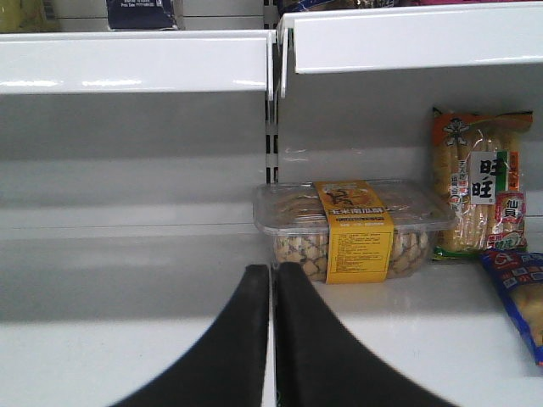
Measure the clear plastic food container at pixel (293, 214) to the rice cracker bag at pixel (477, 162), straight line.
25.7 cm

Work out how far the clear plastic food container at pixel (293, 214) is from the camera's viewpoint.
51.3 cm

